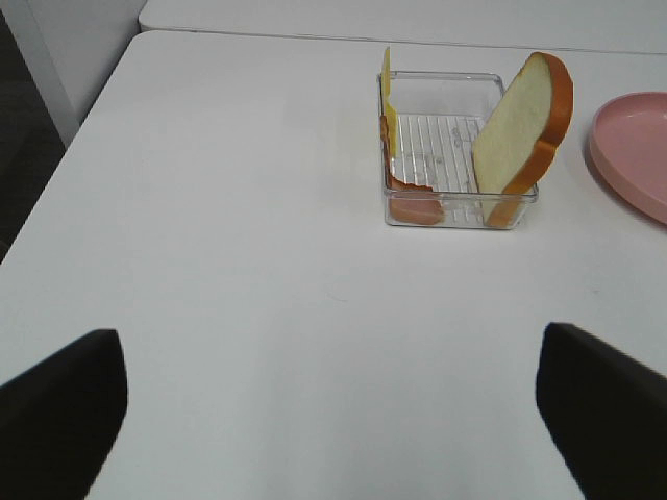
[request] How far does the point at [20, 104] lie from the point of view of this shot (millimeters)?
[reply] about 1790 millimeters
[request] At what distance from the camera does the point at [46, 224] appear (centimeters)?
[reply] about 46.2 centimeters
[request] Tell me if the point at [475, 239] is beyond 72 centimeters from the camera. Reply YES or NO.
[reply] NO
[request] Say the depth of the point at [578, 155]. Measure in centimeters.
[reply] about 55.2 centimeters
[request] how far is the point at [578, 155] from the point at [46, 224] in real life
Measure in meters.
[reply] about 0.530 meters
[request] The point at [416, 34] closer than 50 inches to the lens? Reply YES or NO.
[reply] YES
